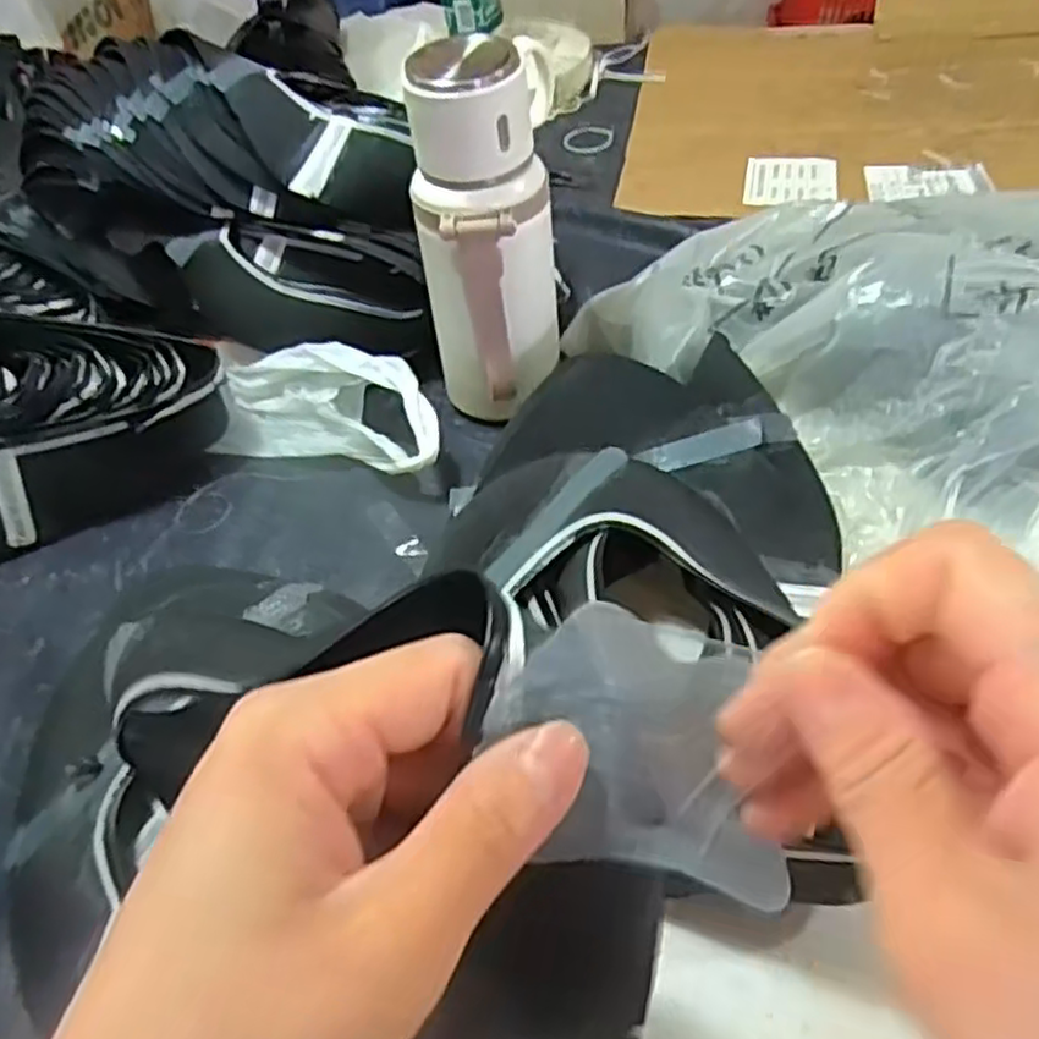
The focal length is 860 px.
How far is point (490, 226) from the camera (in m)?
0.483
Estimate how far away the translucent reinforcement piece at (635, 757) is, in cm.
18.5
